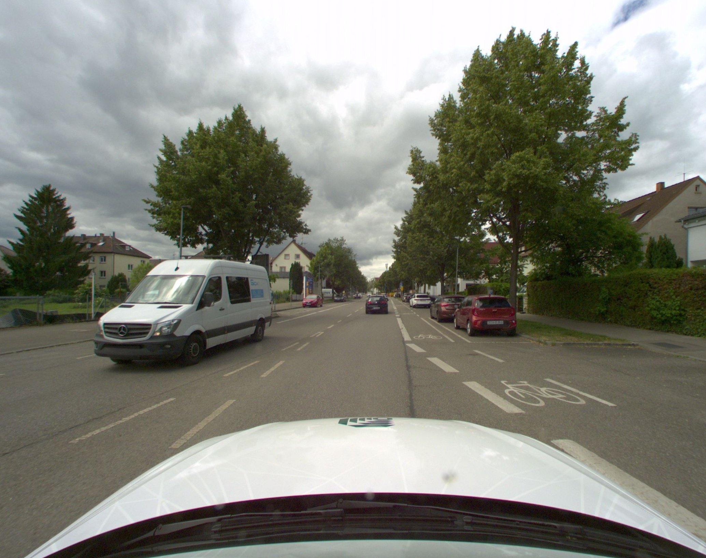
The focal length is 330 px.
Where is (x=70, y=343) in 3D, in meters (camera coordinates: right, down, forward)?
(-9.00, 2.06, 10.71)

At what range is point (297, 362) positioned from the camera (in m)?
7.58

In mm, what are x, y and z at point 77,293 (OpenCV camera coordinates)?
(-43312, 2381, 53257)

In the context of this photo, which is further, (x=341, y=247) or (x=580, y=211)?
(x=341, y=247)

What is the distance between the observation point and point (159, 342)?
7.25 metres

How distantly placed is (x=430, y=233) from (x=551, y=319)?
18.5 metres

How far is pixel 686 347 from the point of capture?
27.0 ft

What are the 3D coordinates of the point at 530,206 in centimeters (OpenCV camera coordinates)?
(630, -252, 1167)

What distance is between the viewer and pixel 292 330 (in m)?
14.3

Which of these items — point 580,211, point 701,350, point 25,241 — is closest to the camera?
point 701,350

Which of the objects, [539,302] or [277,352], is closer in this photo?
[277,352]

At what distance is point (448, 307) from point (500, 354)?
9.02m

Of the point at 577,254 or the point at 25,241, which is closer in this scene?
the point at 577,254

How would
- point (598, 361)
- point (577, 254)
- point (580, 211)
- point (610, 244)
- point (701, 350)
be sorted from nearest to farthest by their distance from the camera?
point (598, 361) < point (701, 350) < point (580, 211) < point (610, 244) < point (577, 254)

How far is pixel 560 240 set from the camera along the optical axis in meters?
16.9

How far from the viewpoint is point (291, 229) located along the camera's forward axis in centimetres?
2103

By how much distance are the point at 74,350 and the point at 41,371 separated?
285cm

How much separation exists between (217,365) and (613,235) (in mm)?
18313

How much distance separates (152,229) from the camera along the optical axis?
61.9ft

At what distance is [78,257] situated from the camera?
57923 millimetres

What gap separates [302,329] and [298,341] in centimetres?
367

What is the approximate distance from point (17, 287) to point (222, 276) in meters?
72.8

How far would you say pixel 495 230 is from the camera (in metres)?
18.5
